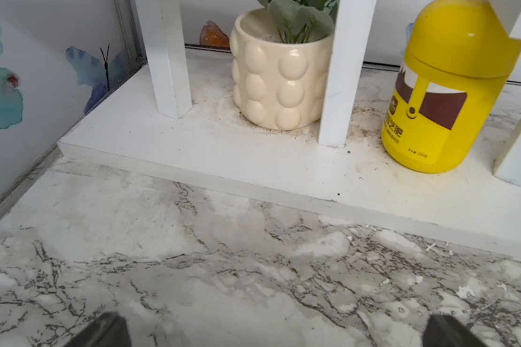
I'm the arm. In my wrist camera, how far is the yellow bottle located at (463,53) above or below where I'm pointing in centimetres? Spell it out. five centimetres up
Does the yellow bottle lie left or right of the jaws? right
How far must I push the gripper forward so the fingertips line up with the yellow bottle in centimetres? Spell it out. fifteen centimetres
